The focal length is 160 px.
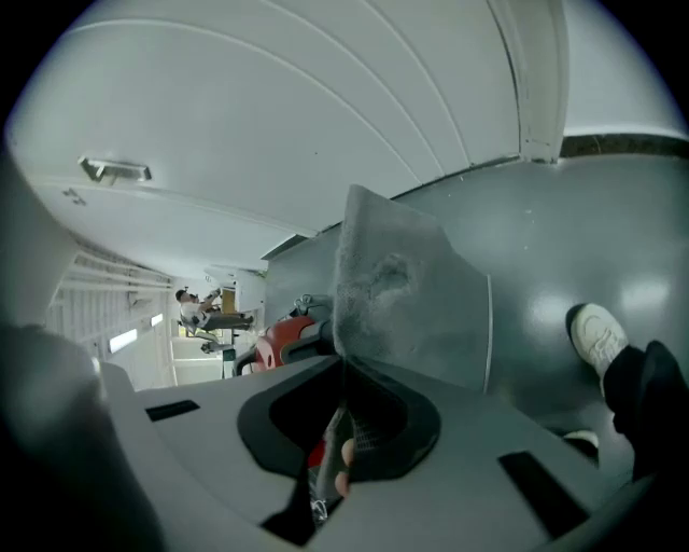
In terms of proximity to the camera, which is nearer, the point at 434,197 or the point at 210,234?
the point at 434,197

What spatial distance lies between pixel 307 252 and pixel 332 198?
1.626ft

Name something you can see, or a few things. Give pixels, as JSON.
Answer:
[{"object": "grey dust bag", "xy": [398, 291]}]

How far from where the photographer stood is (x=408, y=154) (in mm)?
355

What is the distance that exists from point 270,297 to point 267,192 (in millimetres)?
1224

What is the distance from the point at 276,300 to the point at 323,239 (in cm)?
83.7

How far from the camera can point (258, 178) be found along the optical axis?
1.428 feet

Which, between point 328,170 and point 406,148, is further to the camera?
point 328,170

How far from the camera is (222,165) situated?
353 millimetres

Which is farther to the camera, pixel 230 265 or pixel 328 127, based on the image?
pixel 230 265

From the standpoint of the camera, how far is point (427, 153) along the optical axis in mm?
341

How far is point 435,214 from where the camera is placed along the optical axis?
0.456 m

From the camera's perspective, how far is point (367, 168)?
42.0 centimetres

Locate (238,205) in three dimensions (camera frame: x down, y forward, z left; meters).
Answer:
(-0.302, 0.572, 0.447)

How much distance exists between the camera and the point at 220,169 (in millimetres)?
367

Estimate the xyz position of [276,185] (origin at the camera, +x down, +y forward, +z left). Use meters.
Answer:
(-0.310, 0.482, 0.236)

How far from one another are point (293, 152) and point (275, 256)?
1224mm

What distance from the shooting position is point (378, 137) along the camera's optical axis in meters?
0.312
